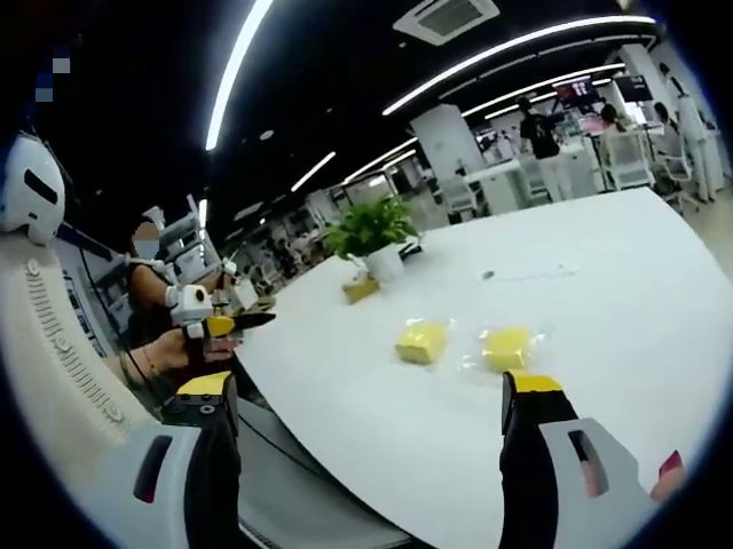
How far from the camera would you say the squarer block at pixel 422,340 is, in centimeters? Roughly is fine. 45 cm
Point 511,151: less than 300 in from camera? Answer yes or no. yes
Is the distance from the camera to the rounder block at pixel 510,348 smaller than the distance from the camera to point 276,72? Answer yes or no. yes
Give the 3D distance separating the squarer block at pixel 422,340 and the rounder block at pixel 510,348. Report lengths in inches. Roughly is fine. 7 in
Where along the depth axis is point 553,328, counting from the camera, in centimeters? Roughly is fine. 33 cm
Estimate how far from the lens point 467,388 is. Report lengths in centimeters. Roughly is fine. 33 cm
